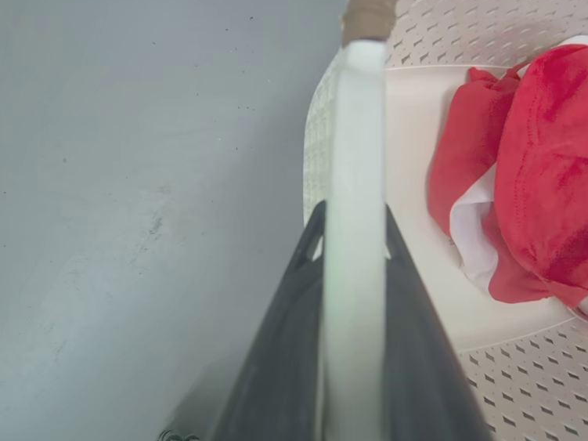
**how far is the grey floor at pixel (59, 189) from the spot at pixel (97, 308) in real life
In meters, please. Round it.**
0.08 m

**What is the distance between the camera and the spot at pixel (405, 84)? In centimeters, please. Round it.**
25 cm

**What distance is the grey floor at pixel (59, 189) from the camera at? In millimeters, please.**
258 mm

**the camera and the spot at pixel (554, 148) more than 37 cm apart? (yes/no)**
no

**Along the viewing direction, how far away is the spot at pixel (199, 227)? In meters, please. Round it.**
0.27 m

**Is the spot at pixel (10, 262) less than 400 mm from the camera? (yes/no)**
yes

